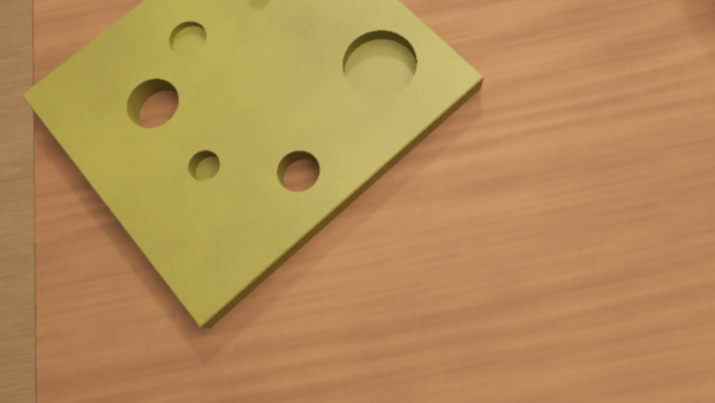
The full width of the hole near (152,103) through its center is 20 millimetres.
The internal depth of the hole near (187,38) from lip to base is 3 millimetres.
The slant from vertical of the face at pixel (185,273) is 90 degrees.
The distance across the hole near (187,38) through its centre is 15 millimetres.
